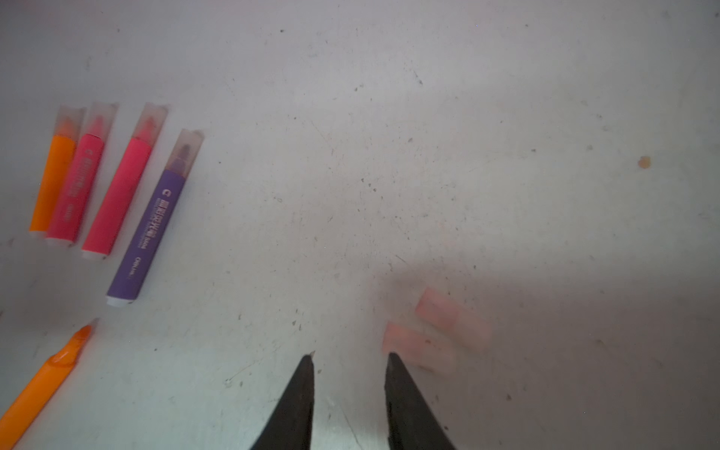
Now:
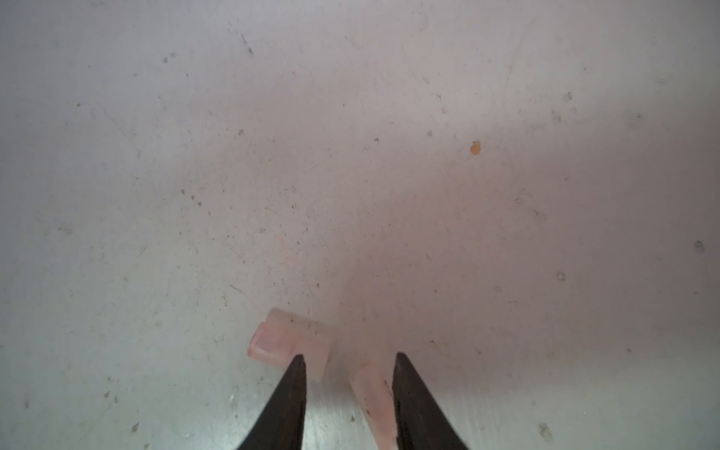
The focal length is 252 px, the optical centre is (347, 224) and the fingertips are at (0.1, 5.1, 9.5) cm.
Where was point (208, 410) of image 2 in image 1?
[371, 354]
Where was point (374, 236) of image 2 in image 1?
[531, 231]
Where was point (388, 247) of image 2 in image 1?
[547, 243]
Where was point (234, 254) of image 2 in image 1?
[400, 231]
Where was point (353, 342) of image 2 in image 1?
[509, 324]
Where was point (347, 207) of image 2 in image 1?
[503, 204]
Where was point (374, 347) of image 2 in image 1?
[533, 334]
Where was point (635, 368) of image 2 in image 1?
out of view
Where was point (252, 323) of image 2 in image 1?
[413, 288]
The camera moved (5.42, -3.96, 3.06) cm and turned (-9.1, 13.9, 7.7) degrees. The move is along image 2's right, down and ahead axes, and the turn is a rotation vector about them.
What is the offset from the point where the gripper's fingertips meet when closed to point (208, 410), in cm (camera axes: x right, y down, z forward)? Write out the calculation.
In image 1: (371, 354)
Lens distortion: small
Corrected for the turn = (371, 354) rotated by (9.1, -13.9, -7.7) degrees = (324, 307)
Parallax in x = 324 - 208 = 116 px
Pixels from centre = 324 - 347 = -23 px
Depth = (focal length · move right - pixels from centre · move ahead) / parallax = (252 · 5.42 - (-23) · 3.06) / 116 = (1365.84 - (-70.38)) / 116 = 1436.22 / 116 = 12.4 cm
Right of the camera ≈ -6.8 cm
Down from the camera ≈ 8.5 cm
From the fingertips = (right, down, depth) - fingertips = (-6.8, 8.5, 12.4) - (0.1, 5.1, 9.5) = (-6.9, 3.4, 2.9) cm
If I closed now, would that point be between the fingertips? no
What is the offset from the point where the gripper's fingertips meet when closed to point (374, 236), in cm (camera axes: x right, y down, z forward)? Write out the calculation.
In image 1: (531, 231)
Lens distortion: small
Corrected for the turn = (531, 231) rotated by (9.1, -13.9, -7.7) degrees = (449, 174)
Parallax in x = 449 - 374 = 75 px
Pixels from centre = 449 - 347 = 102 px
Depth = (focal length · move right - pixels from centre · move ahead) / parallax = (252 · 5.42 - 102 · 3.06) / 75 = (1365.84 - 312.12) / 75 = 1053.72 / 75 = 14.0 cm
Right of the camera = (x - centre x) · depth / focal length = (374 - 347) · 14.0 / 252 = 1.5 cm
Down from the camera = (y - centre y) · depth / focal length = (236 - 224) · 14.0 / 252 = 0.7 cm
From the fingertips = (right, down, depth) - fingertips = (1.5, 0.7, 14.0) - (0.1, 5.1, 9.5) = (1.4, -4.4, 4.5) cm
If I closed now, would that point be between the fingertips? no
